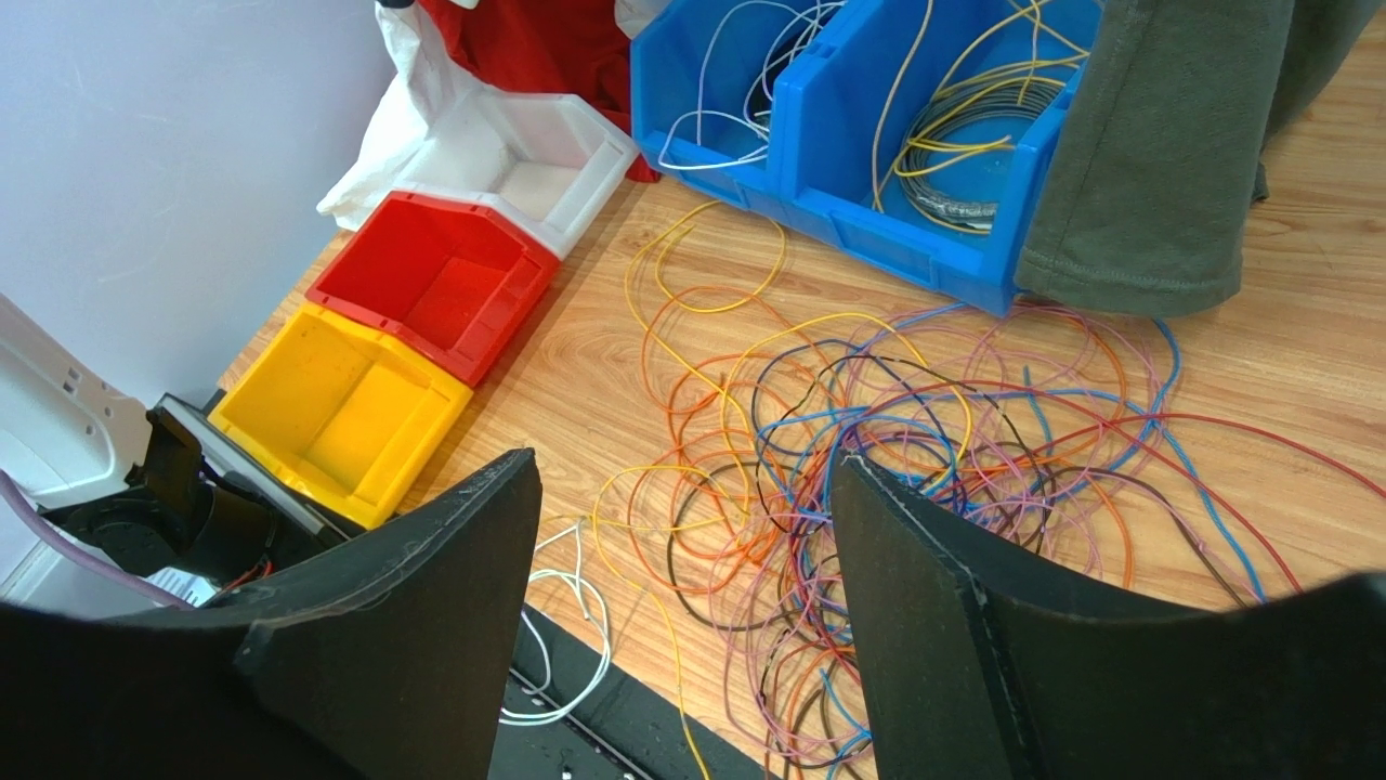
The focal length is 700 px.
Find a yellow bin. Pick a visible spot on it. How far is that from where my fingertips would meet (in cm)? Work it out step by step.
Where the fingertips would meet: at (681, 468), depth: about 14.9 cm
Yellow bin: at (339, 413), depth: about 60.4 cm
Ahead = object depth - fingertip depth = 60.4 - 14.9 = 45.5 cm
Right of the fingertips: about -29.9 cm
Down from the fingertips: about 0.5 cm
Distance = sqrt(ahead^2 + right^2 + down^2) = sqrt(45.5^2 + (-29.9)^2 + 0.5^2) = 54.4 cm
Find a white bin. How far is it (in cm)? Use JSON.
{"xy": [526, 155], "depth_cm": 67.0}
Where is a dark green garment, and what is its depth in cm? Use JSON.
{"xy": [1210, 68], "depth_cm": 23.4}
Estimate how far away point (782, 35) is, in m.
0.564
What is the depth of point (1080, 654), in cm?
5.4
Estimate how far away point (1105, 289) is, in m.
0.311
